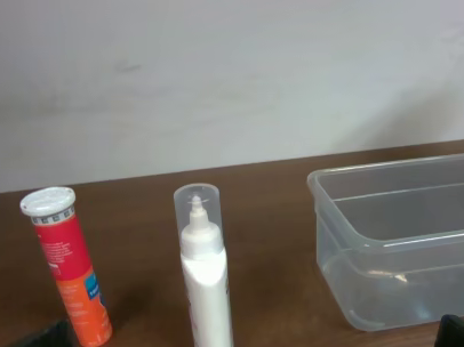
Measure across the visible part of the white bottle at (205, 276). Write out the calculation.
Real size: about 2.7 cm
Endpoints: (185, 279), (226, 275)
Apparent size = sqrt((226 - 185)^2 + (279 - 275)^2) = 41 px
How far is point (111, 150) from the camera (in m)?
0.588
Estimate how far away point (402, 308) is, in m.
0.301
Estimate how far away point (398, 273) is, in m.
0.276
